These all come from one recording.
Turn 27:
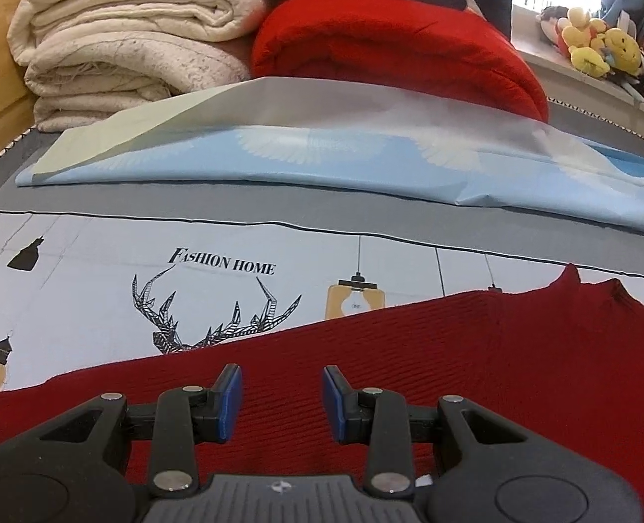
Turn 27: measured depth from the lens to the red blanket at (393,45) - 52.8 centimeters
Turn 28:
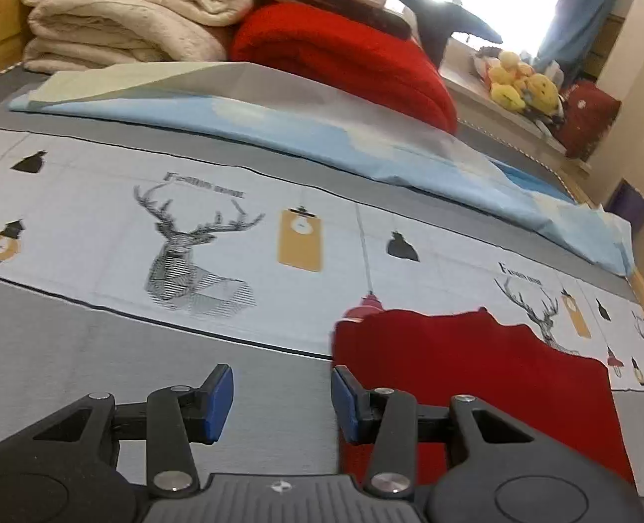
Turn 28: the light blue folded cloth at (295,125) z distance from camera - 74.1 centimeters
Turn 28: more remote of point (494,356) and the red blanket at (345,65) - The red blanket at (345,65)
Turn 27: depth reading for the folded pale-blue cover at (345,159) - 55.7 centimeters
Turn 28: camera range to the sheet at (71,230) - 39.4 centimeters
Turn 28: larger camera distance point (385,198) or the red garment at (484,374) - Point (385,198)
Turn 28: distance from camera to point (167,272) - 40.6 centimeters
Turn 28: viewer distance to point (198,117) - 65.5 centimeters
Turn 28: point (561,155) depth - 140.2 centimeters
